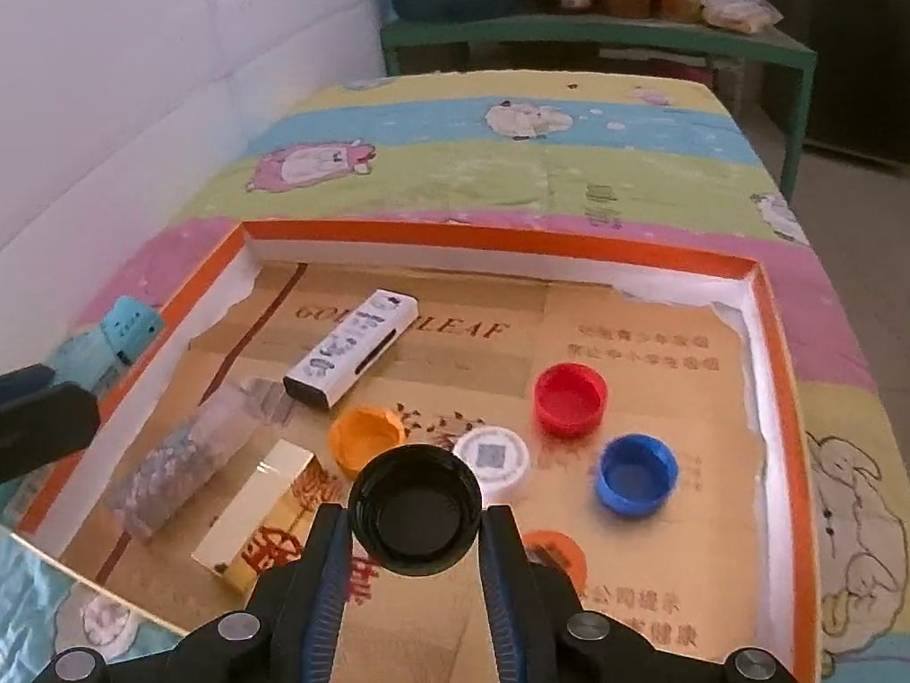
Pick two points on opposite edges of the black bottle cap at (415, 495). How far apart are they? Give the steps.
Physical span ≈ 3.0 cm
Endpoints: (415, 445), (415, 576)
Span in the image = 576 − 445 = 131 px
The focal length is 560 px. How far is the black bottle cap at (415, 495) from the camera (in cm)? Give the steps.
Depth = focal length × physical span / span in the image = 560 × 3.0 / 131 = 12.8 cm
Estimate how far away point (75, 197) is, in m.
0.329
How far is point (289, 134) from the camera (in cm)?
52.5
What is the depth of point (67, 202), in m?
0.323
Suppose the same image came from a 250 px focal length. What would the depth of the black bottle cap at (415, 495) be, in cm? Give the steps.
Depth = focal length × physical span / span in the image = 250 × 3.0 / 131 = 5.7 cm
